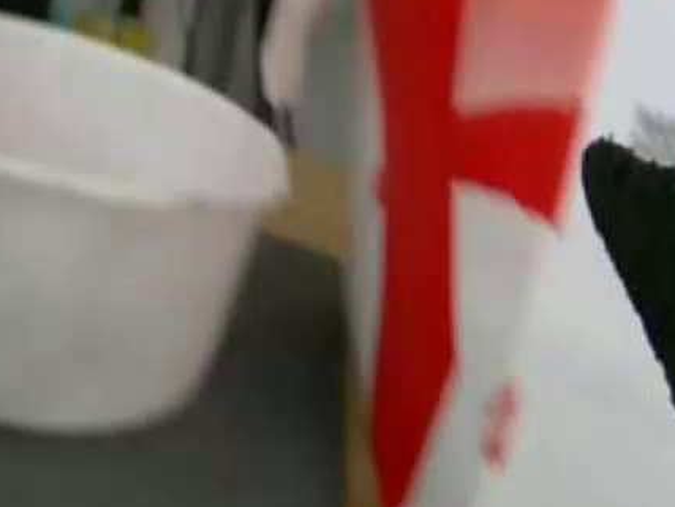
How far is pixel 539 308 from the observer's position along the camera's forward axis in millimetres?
252

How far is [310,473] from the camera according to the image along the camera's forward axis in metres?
0.39

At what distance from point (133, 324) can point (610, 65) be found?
0.620ft

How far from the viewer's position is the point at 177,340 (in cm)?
33.5

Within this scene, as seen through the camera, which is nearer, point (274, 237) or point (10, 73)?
point (10, 73)

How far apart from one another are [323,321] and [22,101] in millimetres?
219

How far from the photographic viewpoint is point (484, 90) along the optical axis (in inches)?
10.44

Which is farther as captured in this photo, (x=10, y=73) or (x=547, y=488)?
(x=10, y=73)

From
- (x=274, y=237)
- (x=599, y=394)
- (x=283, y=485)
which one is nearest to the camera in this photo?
(x=599, y=394)

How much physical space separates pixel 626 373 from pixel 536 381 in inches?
1.00

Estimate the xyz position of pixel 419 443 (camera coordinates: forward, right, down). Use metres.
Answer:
(0.303, 0.029, 0.053)

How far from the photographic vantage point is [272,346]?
465 mm

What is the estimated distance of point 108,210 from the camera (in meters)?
0.27

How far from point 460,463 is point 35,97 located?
30.5 cm

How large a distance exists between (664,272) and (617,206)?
0.040 ft

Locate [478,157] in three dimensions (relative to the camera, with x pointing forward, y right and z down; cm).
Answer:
(27.0, 4.6, -2.5)

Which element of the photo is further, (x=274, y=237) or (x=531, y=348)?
(x=274, y=237)

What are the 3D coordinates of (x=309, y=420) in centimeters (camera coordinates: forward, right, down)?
(41.8, -1.7, 6.6)

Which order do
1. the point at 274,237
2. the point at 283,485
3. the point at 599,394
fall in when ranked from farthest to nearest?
the point at 274,237 → the point at 283,485 → the point at 599,394

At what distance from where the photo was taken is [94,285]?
0.949 feet

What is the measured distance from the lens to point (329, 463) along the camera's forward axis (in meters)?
0.39

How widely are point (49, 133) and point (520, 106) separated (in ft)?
1.00

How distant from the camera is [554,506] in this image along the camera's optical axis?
262 millimetres
